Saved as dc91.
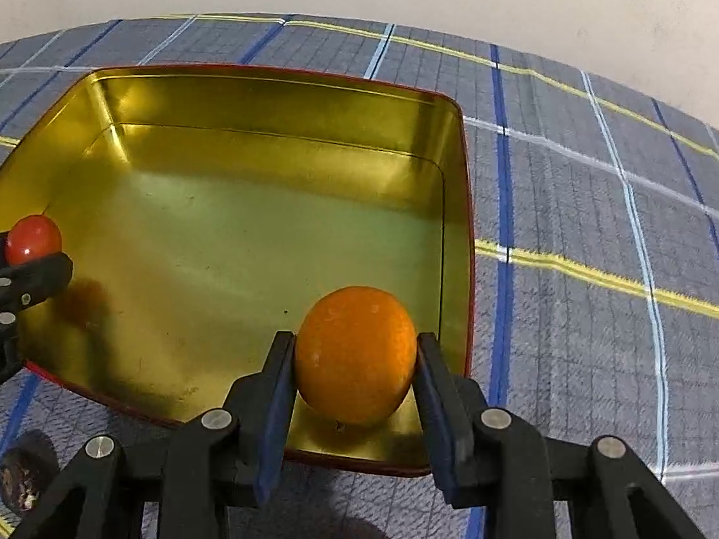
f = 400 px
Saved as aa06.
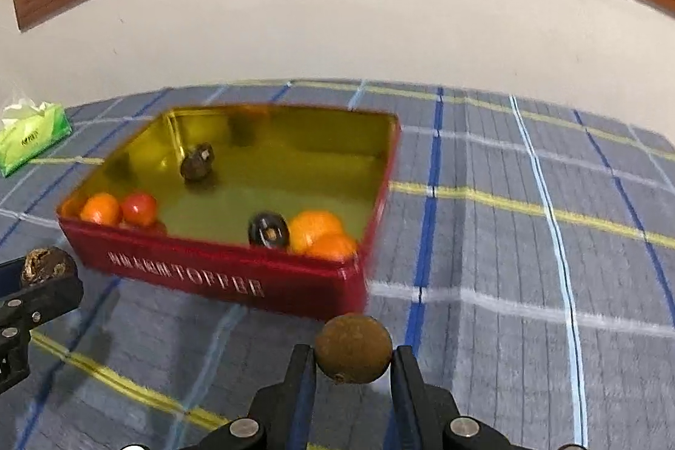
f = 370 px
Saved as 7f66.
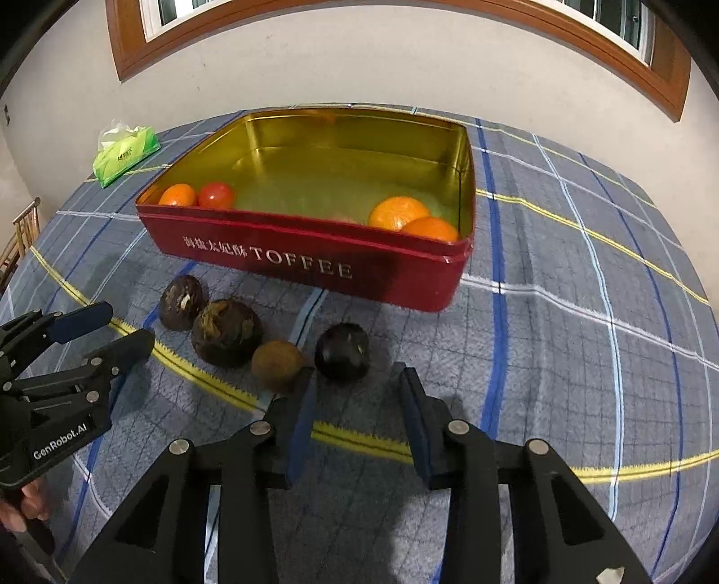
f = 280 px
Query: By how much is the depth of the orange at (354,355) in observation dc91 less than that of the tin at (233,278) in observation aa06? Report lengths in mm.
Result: 102mm
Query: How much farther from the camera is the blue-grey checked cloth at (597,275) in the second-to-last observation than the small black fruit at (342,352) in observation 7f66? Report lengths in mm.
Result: 116mm
